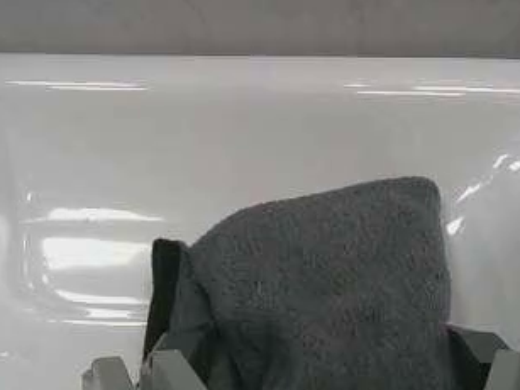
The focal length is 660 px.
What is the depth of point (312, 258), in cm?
20.7
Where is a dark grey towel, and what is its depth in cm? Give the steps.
Position in the image: (329, 246)
Endpoints: (175, 304), (449, 287)
Apparent size = sqrt((449 - 175)^2 + (304 - 287)^2) = 275 px
Physical size ≈ 9.1 cm
Distance from the camera = focal length * physical size / apparent size = 660 * 9.1 / 275 = 21.8 cm
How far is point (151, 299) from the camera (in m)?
0.23
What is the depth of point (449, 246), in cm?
24.8
